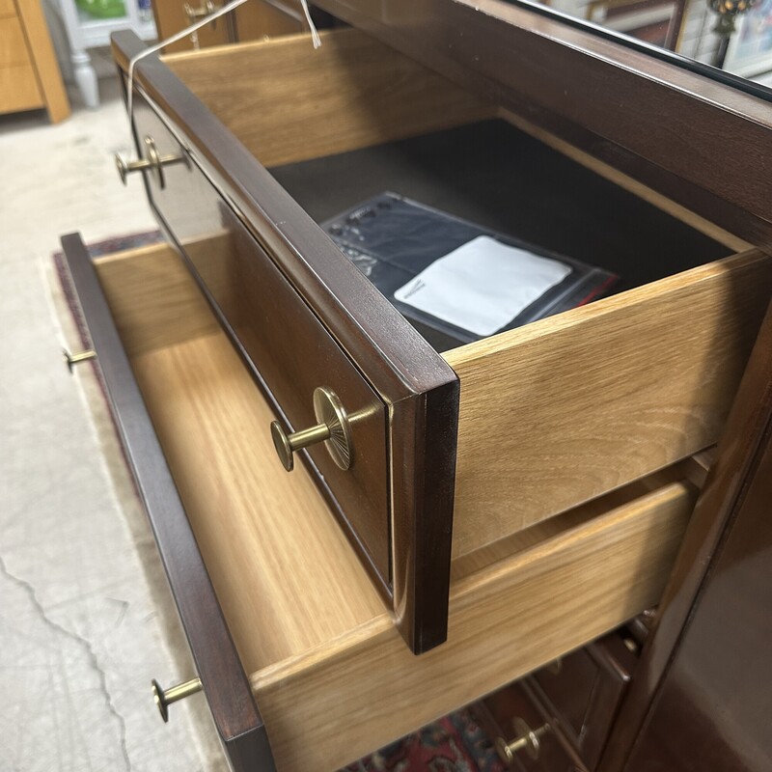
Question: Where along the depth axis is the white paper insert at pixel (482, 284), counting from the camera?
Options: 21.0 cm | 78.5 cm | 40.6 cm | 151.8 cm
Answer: 78.5 cm

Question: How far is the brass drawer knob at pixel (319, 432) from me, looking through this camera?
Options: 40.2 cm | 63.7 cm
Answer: 63.7 cm

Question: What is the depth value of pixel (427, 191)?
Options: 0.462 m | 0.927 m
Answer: 0.927 m

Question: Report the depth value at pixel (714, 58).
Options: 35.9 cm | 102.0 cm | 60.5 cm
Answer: 60.5 cm

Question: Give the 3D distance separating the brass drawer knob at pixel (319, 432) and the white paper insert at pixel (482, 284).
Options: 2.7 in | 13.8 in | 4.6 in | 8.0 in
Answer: 8.0 in

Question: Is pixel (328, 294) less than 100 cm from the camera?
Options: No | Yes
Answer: Yes

